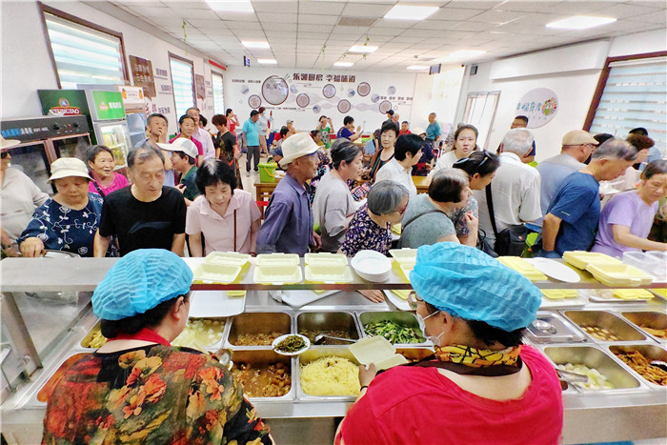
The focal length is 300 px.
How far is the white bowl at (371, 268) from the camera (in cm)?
169.8
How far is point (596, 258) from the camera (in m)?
1.915
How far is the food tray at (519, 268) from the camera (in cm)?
180.7
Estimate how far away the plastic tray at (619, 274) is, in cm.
175.5
